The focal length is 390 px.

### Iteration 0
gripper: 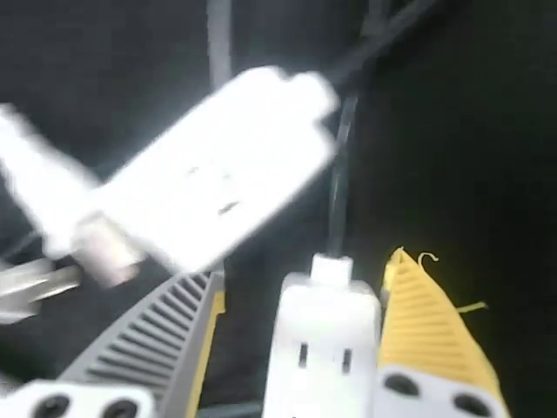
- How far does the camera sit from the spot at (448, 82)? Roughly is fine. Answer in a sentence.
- Measured from the camera, the spot at (448, 82) is 12 cm away.
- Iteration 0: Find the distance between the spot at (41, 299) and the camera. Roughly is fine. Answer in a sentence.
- The camera's distance to the spot at (41, 299) comes out to 13 cm.

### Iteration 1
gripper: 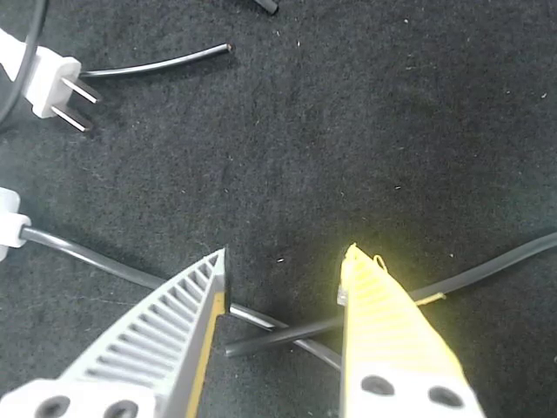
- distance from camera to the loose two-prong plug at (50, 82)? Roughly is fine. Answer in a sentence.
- Relative to the camera, the loose two-prong plug at (50, 82) sits at a depth of 14 cm.
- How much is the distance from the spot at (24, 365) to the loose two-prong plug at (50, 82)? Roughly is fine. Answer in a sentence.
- A string stretched from the spot at (24, 365) to the loose two-prong plug at (50, 82) would measure 10 cm.
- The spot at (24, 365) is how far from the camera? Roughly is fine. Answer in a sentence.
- The depth of the spot at (24, 365) is 15 cm.
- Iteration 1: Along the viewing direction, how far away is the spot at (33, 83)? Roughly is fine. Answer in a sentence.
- Relative to the camera, the spot at (33, 83) sits at a depth of 14 cm.
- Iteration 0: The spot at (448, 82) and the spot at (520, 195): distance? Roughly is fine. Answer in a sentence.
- The spot at (520, 195) lies at a distance from the spot at (448, 82) of about 4 cm.
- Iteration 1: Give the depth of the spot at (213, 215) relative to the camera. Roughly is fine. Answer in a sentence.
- From the lens, the spot at (213, 215) is about 15 cm away.
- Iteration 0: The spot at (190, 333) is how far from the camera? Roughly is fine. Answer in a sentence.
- The spot at (190, 333) sits 9 cm from the camera.
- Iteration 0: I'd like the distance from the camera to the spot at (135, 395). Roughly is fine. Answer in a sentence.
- From the lens, the spot at (135, 395) is about 7 cm away.
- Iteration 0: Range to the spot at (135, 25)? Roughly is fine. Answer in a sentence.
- The camera sees the spot at (135, 25) at a depth of 11 cm.
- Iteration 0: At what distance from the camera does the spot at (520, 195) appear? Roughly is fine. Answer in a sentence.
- The spot at (520, 195) is at a depth of 12 cm.
